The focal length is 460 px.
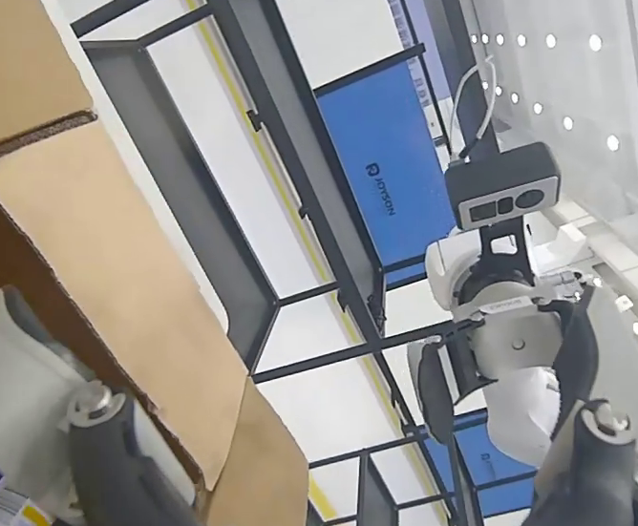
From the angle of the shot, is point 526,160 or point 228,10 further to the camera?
point 228,10

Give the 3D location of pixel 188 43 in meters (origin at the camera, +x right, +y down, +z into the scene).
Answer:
(-0.698, -1.178, 2.511)

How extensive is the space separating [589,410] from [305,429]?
7.613ft

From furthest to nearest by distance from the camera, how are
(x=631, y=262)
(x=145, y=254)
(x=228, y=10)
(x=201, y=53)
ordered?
(x=631, y=262)
(x=201, y=53)
(x=228, y=10)
(x=145, y=254)

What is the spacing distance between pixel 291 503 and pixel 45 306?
25.5 centimetres

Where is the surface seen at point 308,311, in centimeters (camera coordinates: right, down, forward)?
(-6.2, 31.4, 296.4)

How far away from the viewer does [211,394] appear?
328mm

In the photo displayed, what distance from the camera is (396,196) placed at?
307.9 centimetres

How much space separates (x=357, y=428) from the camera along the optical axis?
287.6 cm

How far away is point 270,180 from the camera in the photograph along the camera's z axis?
3086 mm

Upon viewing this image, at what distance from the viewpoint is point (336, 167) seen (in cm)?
117.4

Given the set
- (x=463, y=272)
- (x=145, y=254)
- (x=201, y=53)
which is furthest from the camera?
(x=201, y=53)

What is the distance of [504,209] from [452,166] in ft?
0.142

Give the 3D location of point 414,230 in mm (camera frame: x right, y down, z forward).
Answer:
(668, -228, 3184)

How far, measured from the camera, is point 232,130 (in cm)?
277.5

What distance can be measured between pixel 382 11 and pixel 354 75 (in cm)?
38.4

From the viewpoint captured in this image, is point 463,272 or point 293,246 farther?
point 293,246

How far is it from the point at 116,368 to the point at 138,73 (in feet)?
3.403

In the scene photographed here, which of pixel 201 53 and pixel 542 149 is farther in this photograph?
pixel 201 53

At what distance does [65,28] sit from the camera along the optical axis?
1.899 feet

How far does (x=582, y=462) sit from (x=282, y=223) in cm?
304.2

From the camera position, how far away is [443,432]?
0.259 m

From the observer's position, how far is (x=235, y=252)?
1.292 meters
